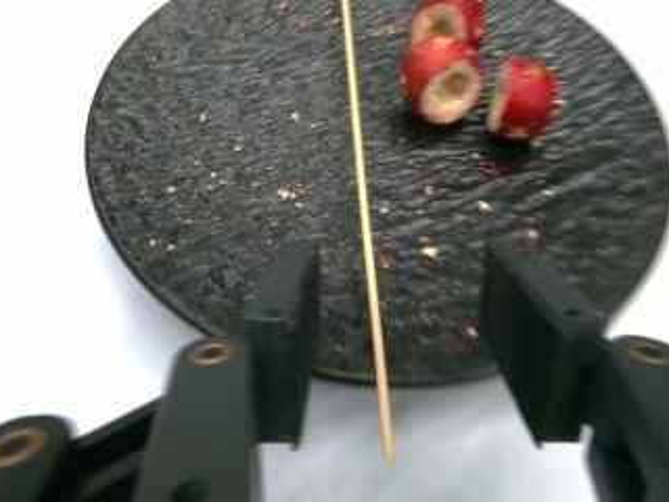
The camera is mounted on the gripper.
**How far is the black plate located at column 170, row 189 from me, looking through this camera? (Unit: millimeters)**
152

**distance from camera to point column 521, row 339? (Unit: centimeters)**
8.1

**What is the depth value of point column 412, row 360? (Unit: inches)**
4.7

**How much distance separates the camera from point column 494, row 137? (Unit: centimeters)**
17.7

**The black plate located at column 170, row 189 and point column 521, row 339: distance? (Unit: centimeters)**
11.9

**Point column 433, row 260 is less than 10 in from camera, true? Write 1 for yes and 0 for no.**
1

